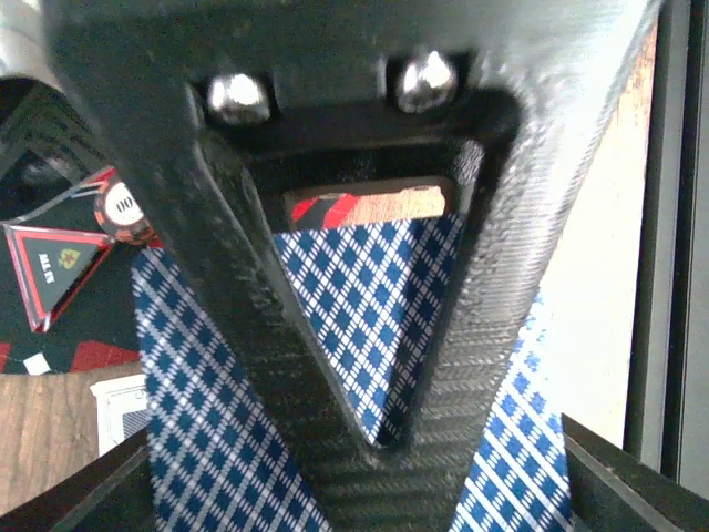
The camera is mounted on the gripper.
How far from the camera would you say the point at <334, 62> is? 0.045 m
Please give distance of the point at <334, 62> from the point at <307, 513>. 0.063 m
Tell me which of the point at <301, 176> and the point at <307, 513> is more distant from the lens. the point at <301, 176>
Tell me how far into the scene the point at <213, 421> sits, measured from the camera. 0.066 m
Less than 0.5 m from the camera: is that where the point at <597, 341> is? yes
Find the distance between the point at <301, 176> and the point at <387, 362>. 0.046 m
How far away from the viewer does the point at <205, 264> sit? 0.053 m
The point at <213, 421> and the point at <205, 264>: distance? 0.028 m
